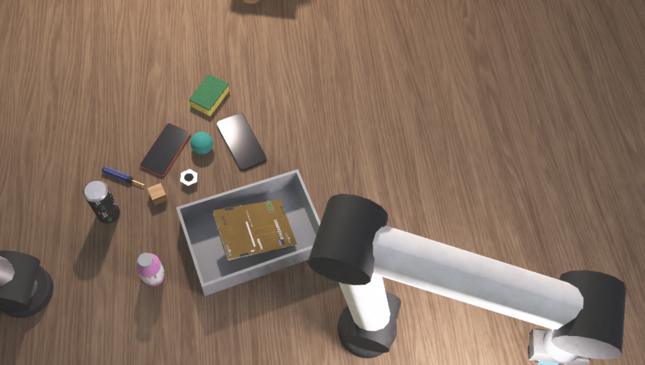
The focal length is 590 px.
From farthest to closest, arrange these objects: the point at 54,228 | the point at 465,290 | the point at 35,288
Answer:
1. the point at 54,228
2. the point at 35,288
3. the point at 465,290

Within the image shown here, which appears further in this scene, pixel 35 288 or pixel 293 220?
pixel 293 220

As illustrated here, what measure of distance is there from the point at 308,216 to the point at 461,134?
0.49m

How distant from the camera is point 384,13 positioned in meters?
1.77

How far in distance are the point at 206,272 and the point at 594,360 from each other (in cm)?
92.3

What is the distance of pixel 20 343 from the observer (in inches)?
49.65

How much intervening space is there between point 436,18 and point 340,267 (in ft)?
3.75

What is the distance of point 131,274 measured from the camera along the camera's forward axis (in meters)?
1.35

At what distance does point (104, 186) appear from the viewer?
129.3 centimetres

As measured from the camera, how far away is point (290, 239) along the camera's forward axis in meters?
1.39

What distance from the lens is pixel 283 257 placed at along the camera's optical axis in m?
1.32

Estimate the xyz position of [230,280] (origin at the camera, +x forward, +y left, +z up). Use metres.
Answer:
(1.317, 0.207, -0.220)

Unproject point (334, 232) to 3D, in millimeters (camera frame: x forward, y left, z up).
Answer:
(876, -18, -74)

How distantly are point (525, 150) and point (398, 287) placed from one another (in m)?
0.54

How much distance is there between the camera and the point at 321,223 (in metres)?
0.92

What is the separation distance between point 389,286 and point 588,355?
0.53 m

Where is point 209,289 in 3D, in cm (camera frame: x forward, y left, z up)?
(131.2, 25.2, -23.8)

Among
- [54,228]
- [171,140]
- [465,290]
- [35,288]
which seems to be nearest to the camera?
[465,290]

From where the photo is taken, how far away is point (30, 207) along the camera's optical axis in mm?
1396

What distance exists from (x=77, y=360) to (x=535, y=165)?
1221mm

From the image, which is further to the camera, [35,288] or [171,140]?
[171,140]

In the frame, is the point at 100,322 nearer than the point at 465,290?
No

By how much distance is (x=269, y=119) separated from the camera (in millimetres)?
1566
